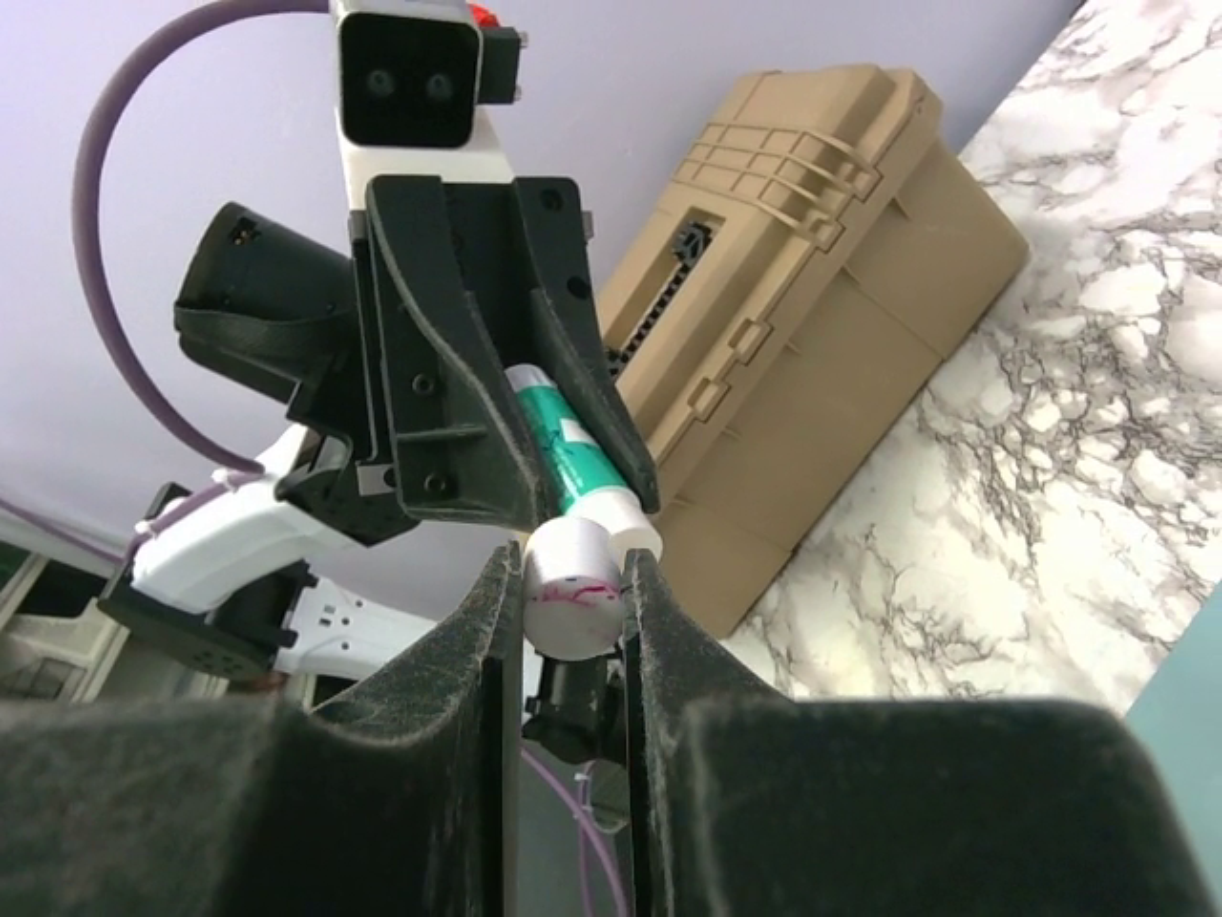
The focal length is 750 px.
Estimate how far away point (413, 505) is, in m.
0.222
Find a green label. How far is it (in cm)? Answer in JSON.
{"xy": [575, 457], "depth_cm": 17.4}
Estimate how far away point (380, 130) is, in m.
0.237
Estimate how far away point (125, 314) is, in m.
0.683
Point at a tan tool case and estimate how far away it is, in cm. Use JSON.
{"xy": [821, 253], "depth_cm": 49.4}
